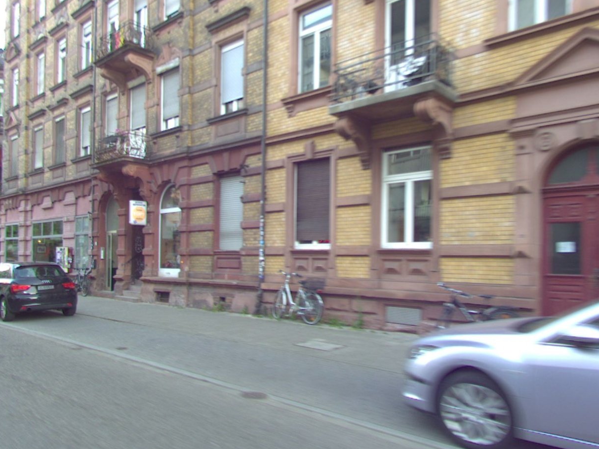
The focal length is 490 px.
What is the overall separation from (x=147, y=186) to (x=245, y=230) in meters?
4.75

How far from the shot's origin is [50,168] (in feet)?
72.0

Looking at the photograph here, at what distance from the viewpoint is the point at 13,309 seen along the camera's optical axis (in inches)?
449

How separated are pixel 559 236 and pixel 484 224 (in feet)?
3.91

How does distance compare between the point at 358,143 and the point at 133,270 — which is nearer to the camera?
the point at 358,143

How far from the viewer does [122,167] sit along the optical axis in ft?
53.5

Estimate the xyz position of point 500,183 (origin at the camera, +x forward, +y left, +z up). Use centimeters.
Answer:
(867, -350, 69)

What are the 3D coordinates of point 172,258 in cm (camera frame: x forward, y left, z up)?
(1647, 426, -111)

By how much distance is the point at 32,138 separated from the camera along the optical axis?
23.5m

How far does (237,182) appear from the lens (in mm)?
13879

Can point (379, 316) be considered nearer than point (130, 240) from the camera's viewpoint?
Yes

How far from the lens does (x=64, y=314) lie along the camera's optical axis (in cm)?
1269

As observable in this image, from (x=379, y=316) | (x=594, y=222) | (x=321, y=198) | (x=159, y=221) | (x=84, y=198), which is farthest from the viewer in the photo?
(x=84, y=198)

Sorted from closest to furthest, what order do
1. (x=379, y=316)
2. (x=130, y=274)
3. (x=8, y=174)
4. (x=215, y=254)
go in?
(x=379, y=316) < (x=215, y=254) < (x=130, y=274) < (x=8, y=174)

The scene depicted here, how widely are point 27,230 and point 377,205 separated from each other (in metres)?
19.8

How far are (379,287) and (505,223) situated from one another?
9.12ft

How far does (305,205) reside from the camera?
1197 centimetres

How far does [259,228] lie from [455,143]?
550 cm

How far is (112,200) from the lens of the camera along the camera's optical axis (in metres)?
19.1

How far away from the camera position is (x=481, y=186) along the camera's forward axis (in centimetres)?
893

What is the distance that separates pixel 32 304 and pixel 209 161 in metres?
5.86

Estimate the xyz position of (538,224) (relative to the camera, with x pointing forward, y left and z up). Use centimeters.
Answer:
(832, -398, 0)
